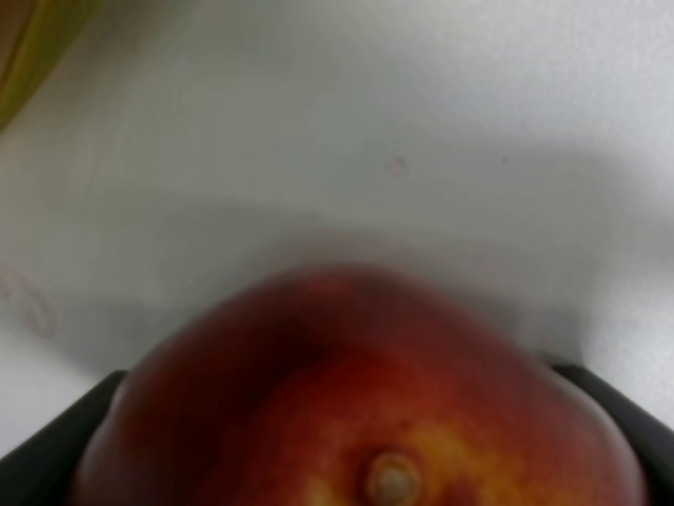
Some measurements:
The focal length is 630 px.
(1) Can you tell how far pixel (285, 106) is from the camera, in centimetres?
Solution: Approximately 9.8 centimetres.
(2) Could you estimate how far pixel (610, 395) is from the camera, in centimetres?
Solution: I'd estimate 10.6 centimetres.
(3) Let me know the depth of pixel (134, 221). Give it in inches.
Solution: It's about 4.3 inches away.
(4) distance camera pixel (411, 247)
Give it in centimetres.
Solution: 10.4 centimetres, roughly.
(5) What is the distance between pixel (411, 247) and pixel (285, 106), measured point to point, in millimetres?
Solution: Approximately 30 millimetres.
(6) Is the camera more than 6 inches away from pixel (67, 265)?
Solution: No.
